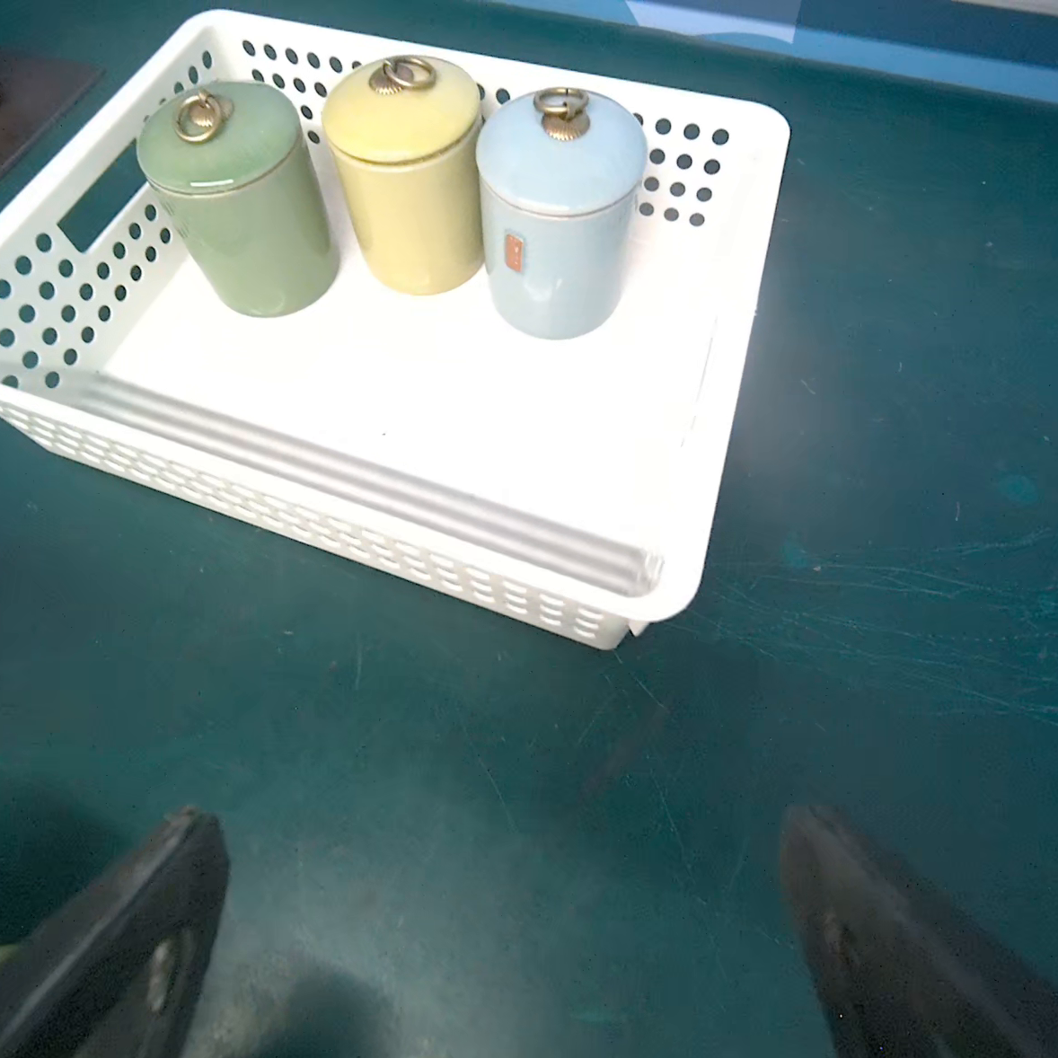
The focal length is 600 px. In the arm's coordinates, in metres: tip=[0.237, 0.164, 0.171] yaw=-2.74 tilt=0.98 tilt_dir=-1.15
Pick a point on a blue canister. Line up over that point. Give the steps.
Blue canister: at (559, 144)
Spot straight below the gripper: (509, 870)
Error right in the picture ≈ 0.027 m
Error up in the picture ≈ 0.268 m
Picture right, in the arm's axes = (cos(yaw), sin(yaw)) = (cos(-2.74), sin(-2.74)) = (-0.920, -0.391)
Picture up, in the arm's axes = (-sin(yaw), cos(yaw)) = (0.391, -0.920)
Move = error right * picture right + error up * picture up = 0.027 * (-0.920, -0.391) + 0.268 * (0.391, -0.920) = (0.080, -0.257) m
Goal = tip + move = (0.237, 0.164) + (0.080, -0.257) = (0.317, -0.093) m
Distance to move = sqrt(0.080^2 + (-0.257)^2) = 0.269 m
Lined up before the move (within 0.02 m)? 0.269 >= 0.02, so no
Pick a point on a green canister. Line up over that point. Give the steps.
Green canister: at (224, 159)
Spot straight below the gripper: (509, 870)
Error right in the picture ≈ -0.130 m
Error up in the picture ≈ 0.272 m
Picture right, in the arm's axes = (cos(yaw), sin(yaw)) = (cos(-2.74), sin(-2.74)) = (-0.920, -0.391)
Picture up, in the arm's axes = (-sin(yaw), cos(yaw)) = (0.391, -0.920)
Move = error right * picture right + error up * picture up = -0.130 * (-0.920, -0.391) + 0.272 * (0.391, -0.920) = (0.226, -0.199) m
Goal = tip + move = (0.237, 0.164) + (0.226, -0.199) = (0.463, -0.035) m
Distance to move = sqrt(0.226^2 + (-0.199)^2) = 0.301 m
Lined up before the move (within 0.02 m)? 0.301 >= 0.02, so no
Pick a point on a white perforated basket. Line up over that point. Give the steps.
White perforated basket: at (506, 465)
Spot straight below the gripper: (509, 870)
Error right in the picture ≈ 0.000 m
Error up in the picture ≈ 0.173 m
Picture right, in the arm's axes = (cos(yaw), sin(yaw)) = (cos(-2.74), sin(-2.74)) = (-0.920, -0.391)
Picture up, in the arm's axes = (-sin(yaw), cos(yaw)) = (0.391, -0.920)
Move = error right * picture right + error up * picture up = 0.000 * (-0.920, -0.391) + 0.173 * (0.391, -0.920) = (0.068, -0.159) m
Goal = tip + move = (0.237, 0.164) + (0.068, -0.159) = (0.305, 0.005) m
Distance to move = sqrt(0.068^2 + (-0.159)^2) = 0.173 m
Lined up before the move (within 0.02 m)? 0.173 >= 0.02, so no
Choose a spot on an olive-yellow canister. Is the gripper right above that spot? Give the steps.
Olive-yellow canister: at (404, 106)
Spot straight below the gripper: (509, 870)
Error right in the picture ≈ -0.046 m
Error up in the picture ≈ 0.299 m
Picture right, in the arm's axes = (cos(yaw), sin(yaw)) = (cos(-2.74), sin(-2.74)) = (-0.920, -0.391)
Picture up, in the arm's axes = (-sin(yaw), cos(yaw)) = (0.391, -0.920)
Move = error right * picture right + error up * picture up = -0.046 * (-0.920, -0.391) + 0.299 * (0.391, -0.920) = (0.159, -0.257) m
Goal = tip + move = (0.237, 0.164) + (0.159, -0.257) = (0.396, -0.093) m
Distance to move = sqrt(0.159^2 + (-0.257)^2) = 0.302 m
Lined up (within 0.02 m)? 0.302 >= 0.02, so no
